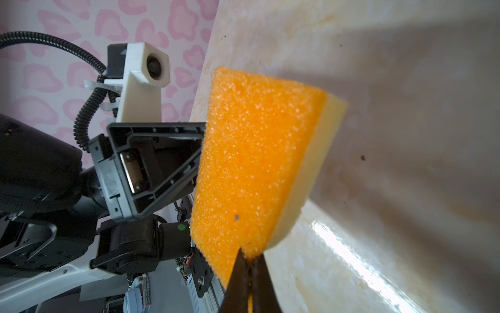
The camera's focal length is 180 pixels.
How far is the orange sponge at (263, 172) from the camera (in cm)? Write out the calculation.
Real size ≈ 7.7 cm
Edge pixels: (247, 258), (282, 80)
Apparent size = √((282 − 247)² + (258 − 80)²) = 181 px
Distance from the camera = focal length × real size ÷ apparent size = 180 × 7.7 ÷ 181 = 7.7 cm
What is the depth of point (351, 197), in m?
0.141
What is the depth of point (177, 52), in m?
0.494
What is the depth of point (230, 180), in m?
0.091
